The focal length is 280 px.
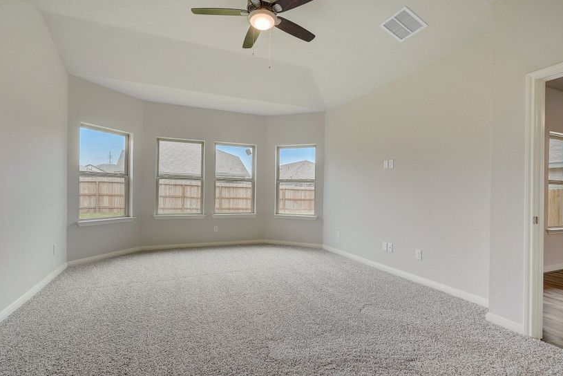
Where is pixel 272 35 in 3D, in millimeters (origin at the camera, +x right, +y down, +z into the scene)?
(-114, -1888, 3542)

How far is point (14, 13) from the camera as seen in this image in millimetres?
2456

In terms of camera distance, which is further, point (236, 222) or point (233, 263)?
point (236, 222)

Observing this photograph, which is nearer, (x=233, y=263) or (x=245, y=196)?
(x=233, y=263)

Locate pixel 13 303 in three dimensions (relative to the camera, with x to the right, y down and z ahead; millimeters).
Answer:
(-2400, 1036, 2489)

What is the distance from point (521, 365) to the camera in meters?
1.85

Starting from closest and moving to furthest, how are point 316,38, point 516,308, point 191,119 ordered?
point 516,308
point 316,38
point 191,119

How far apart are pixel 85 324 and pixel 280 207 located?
156 inches

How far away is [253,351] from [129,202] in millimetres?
3869

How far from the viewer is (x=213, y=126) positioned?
18.0ft

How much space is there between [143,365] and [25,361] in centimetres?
75

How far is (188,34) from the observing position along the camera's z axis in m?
3.48

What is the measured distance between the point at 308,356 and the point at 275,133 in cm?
453

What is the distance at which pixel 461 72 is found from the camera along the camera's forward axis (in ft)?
10.0

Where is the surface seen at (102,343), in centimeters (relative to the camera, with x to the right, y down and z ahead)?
(-127, 110, 198)

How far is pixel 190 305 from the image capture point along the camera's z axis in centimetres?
269

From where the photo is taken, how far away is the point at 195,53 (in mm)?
3859

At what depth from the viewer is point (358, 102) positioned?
4.62 metres

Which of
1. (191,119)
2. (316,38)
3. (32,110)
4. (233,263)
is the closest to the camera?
(32,110)

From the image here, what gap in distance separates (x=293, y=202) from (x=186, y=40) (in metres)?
3.37

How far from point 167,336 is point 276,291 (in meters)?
1.30

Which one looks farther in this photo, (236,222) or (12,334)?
(236,222)

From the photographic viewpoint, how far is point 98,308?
2576 mm
